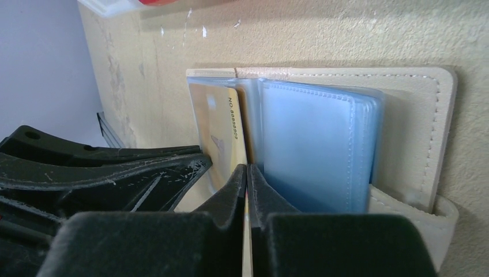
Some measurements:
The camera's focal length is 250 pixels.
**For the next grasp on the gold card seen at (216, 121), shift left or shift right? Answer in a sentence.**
To grasp the gold card seen at (216, 121), the jaws have to slide left.

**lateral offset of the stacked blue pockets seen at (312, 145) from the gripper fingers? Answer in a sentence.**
The lateral offset of the stacked blue pockets seen at (312, 145) from the gripper fingertips is 2.8 cm to the right.

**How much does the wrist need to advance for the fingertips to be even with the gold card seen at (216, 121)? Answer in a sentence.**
Depth-wise, along the approach, the gold card seen at (216, 121) lies in front of the fingers by 3.1 cm.

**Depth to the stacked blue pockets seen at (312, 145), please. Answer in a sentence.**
The camera depth at the stacked blue pockets seen at (312, 145) is 10.5 cm.

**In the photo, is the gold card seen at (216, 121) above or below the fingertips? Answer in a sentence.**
The gold card seen at (216, 121) appears above the fingertips in the photo.

